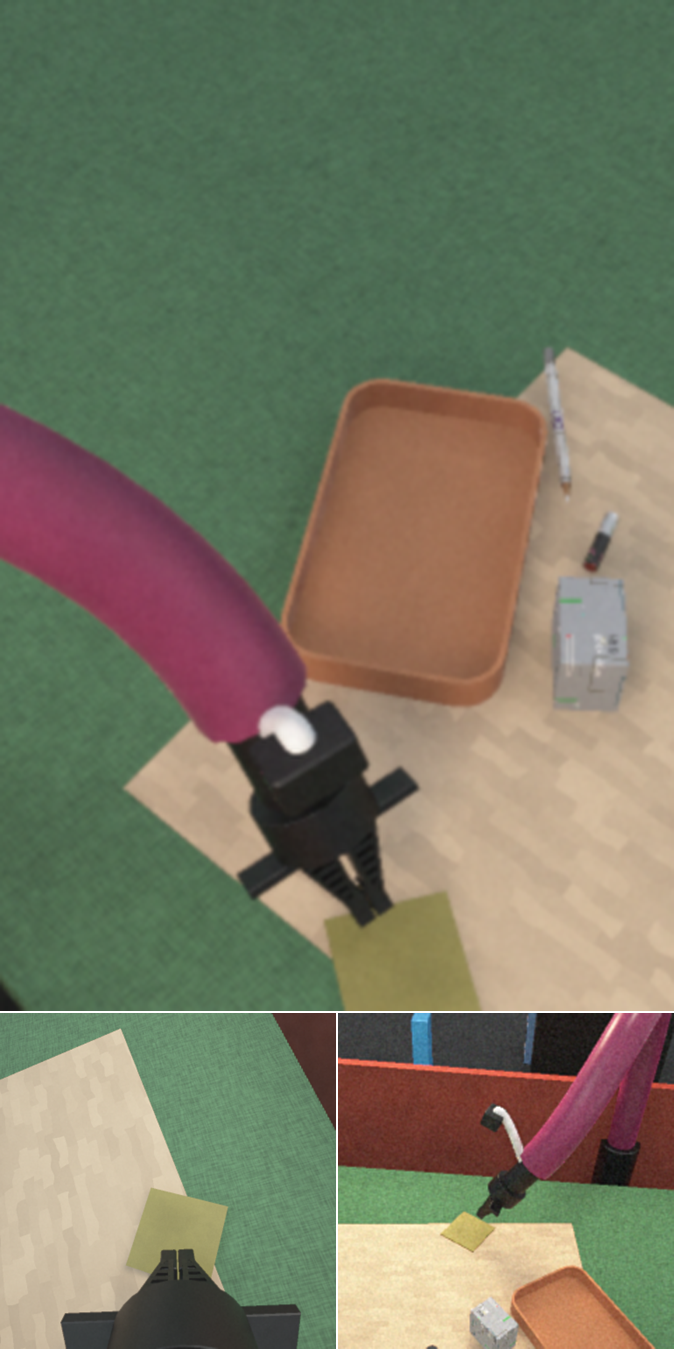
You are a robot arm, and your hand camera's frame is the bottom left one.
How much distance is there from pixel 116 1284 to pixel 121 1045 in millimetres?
259

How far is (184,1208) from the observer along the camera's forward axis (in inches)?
8.62

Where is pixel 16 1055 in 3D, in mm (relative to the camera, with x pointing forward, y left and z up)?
(320, 190, 158)

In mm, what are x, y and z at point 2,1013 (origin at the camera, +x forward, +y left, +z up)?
(351, 229, 231)

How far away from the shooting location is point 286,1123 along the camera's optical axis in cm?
23.1

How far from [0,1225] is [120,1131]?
0.490ft

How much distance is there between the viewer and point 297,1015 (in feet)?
1.496

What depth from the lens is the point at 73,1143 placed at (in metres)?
0.264

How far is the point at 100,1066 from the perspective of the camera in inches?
11.44

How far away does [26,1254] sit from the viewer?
0.772 ft

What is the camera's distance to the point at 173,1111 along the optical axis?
256 mm

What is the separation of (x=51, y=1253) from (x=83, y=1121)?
13.7 centimetres

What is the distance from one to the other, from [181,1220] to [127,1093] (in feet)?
0.497

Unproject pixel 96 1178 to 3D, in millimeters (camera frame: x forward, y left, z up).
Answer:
(247, 70, 3)

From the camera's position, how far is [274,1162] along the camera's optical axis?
0.222 meters

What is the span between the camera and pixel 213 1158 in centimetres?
23.3

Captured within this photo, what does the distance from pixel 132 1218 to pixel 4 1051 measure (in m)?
0.285
